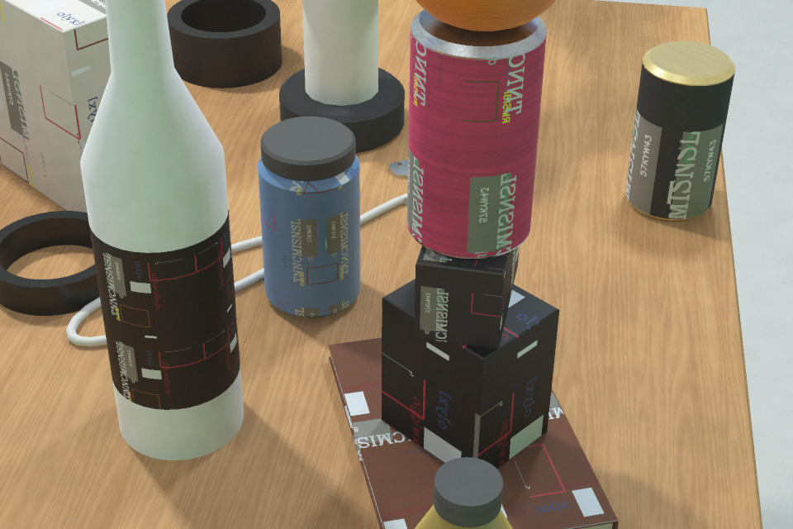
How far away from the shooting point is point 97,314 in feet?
2.94

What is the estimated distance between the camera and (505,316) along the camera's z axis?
72.4 centimetres

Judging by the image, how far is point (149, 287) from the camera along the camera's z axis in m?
0.71

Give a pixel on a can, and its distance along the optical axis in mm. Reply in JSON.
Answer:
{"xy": [679, 130], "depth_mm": 946}

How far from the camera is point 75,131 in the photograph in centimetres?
93.5

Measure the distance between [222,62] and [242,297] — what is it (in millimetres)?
313

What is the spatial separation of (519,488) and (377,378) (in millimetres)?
126

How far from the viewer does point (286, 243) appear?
33.69 inches

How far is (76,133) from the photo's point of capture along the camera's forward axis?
935 mm

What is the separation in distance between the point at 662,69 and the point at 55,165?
450 millimetres

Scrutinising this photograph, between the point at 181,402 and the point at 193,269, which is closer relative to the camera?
the point at 193,269

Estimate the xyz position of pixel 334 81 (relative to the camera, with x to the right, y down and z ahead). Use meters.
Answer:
(-0.049, -0.147, 1.055)

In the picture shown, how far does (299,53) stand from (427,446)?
0.55 m

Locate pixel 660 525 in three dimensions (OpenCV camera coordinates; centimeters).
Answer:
(14.9, 14.7, 74.2)

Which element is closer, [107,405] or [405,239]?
[107,405]

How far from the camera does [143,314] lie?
71.8cm

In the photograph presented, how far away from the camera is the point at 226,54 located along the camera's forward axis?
1.15 metres

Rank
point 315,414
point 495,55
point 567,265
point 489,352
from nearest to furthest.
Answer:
point 495,55, point 489,352, point 315,414, point 567,265
